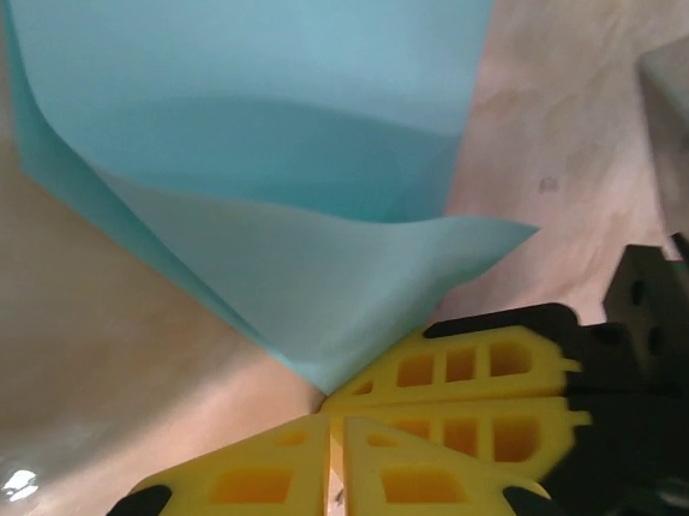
The sheet at 256,155 — depth?
Answer: Close to 3.5 inches.
Is the point at 516,171 set back farther from the camera than the point at 417,29? Reply YES or NO.
Answer: YES
Checking: how far is the point at 417,29 from the sheet at 256,155?
Answer: About 1.9 inches apart.
